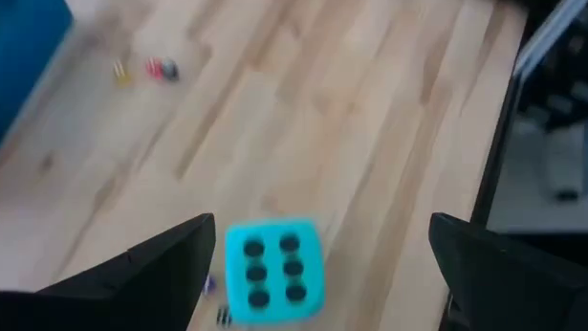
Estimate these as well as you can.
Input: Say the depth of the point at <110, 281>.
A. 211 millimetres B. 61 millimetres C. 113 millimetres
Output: B.
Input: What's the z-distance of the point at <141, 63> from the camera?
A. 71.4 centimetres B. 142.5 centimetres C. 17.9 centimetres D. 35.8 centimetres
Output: D.
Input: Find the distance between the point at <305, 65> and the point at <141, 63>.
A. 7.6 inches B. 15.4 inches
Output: A.
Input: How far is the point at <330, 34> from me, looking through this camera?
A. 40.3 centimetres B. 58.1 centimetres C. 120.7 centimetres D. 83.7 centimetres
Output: A.
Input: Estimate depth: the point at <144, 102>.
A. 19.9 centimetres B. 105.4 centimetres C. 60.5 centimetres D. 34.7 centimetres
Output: D.
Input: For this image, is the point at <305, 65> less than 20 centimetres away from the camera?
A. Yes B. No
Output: B.
